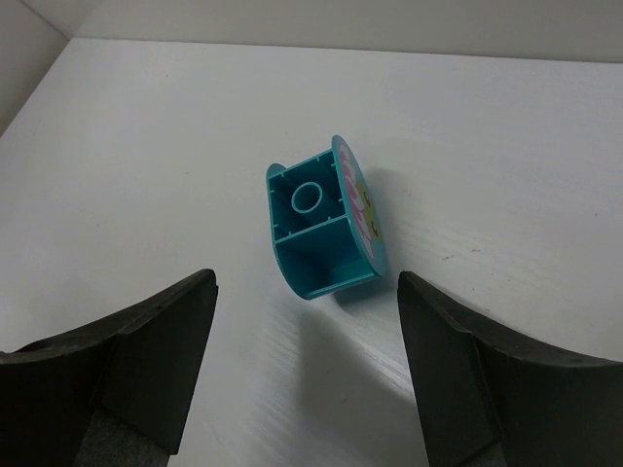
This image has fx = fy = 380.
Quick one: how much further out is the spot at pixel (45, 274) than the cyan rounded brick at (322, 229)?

14.6cm

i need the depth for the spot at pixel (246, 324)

18.0cm

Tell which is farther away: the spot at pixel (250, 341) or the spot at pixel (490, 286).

the spot at pixel (250, 341)

